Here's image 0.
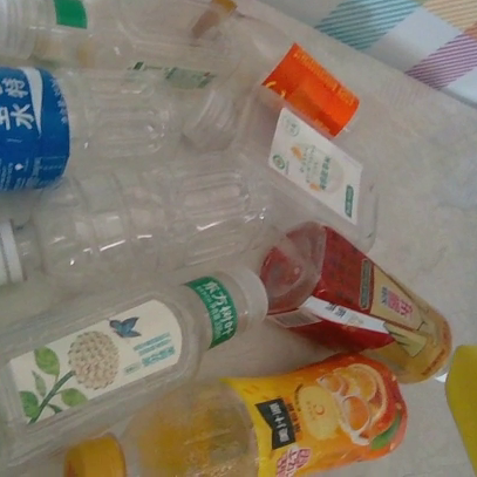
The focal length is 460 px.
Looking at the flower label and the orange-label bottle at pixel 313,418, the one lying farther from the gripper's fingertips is the orange-label bottle.
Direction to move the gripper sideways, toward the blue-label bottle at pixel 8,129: left.
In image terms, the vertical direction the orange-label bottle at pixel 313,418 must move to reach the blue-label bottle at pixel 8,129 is up.
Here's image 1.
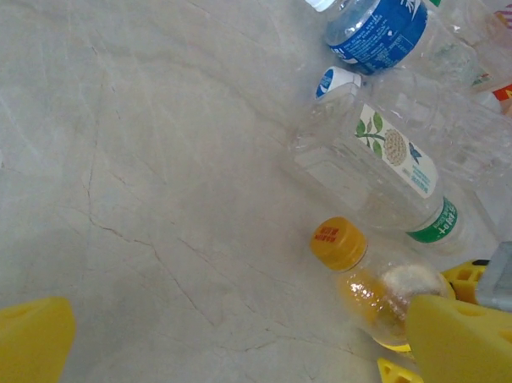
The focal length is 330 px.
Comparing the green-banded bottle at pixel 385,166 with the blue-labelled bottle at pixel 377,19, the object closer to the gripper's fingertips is the green-banded bottle.
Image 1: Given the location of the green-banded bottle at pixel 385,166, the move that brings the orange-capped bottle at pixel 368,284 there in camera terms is 0.8 centimetres right, 7.4 centimetres up and 0.5 centimetres back.
